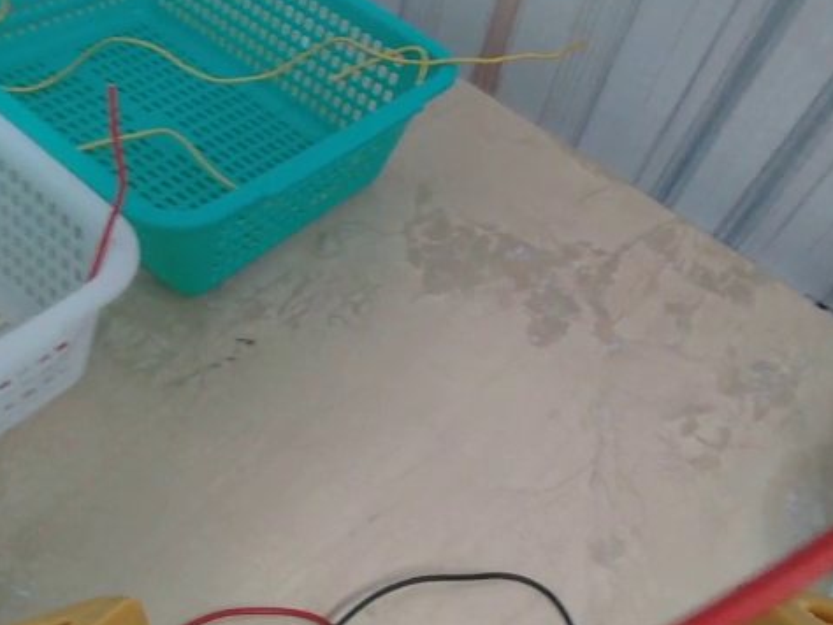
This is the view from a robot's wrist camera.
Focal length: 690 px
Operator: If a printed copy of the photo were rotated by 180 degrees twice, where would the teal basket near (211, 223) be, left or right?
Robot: left
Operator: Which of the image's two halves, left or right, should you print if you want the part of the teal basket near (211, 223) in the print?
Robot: left
